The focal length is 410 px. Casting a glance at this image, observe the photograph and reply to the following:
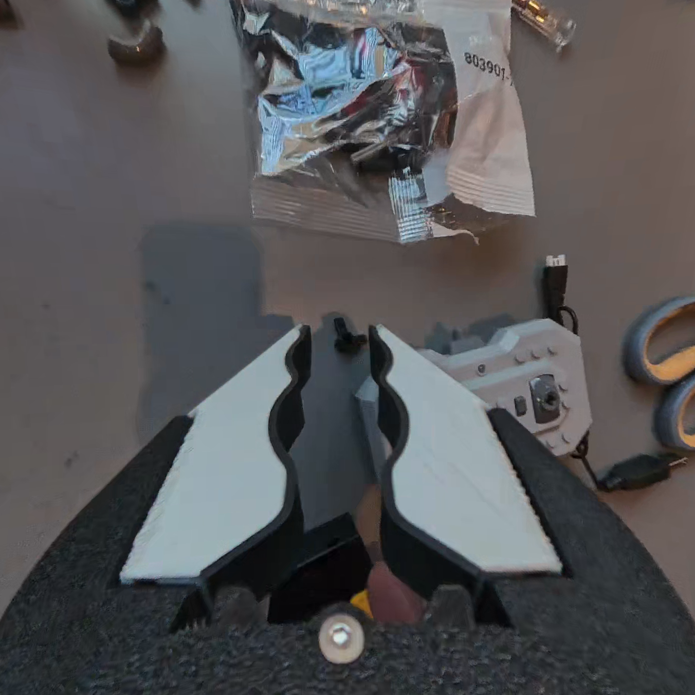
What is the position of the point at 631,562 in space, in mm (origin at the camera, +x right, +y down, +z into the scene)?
(44, 34, 63)

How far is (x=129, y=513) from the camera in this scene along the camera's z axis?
0.228 ft

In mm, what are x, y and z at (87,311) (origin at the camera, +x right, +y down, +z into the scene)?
(-106, -14, 168)

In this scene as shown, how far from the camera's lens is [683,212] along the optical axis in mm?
231

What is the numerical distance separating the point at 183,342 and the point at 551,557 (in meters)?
0.16

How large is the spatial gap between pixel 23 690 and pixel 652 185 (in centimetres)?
29.6

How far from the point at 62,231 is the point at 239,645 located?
0.17 metres

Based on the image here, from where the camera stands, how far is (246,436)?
0.09 metres

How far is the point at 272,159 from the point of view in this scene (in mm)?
171

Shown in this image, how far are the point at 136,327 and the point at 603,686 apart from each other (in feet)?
0.59

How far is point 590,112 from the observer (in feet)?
0.71

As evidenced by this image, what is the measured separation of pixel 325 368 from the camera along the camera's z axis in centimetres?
19.1

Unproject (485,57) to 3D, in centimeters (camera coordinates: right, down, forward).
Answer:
(5.4, -11.4, 17.3)

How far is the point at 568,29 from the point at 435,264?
0.13 m

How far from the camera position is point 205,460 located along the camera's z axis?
0.08 meters

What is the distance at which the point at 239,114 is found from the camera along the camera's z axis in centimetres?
18.0

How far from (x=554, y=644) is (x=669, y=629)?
0.02 meters

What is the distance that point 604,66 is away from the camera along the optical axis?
21.7cm
